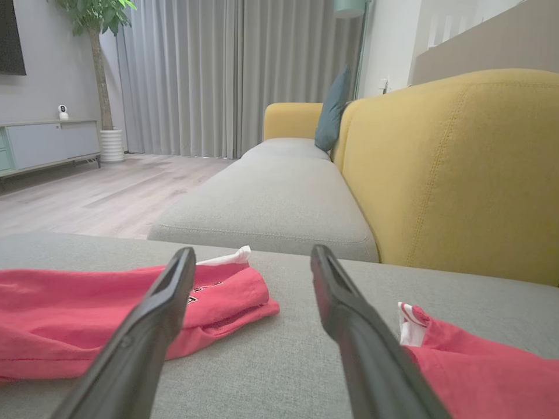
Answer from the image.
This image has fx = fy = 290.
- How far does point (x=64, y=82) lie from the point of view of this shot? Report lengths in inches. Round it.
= 109
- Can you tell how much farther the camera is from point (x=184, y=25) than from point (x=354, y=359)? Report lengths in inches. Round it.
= 135
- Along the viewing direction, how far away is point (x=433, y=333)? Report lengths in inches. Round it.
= 10
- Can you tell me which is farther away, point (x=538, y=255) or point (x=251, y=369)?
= point (x=538, y=255)
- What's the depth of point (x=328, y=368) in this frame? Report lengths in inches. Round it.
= 10
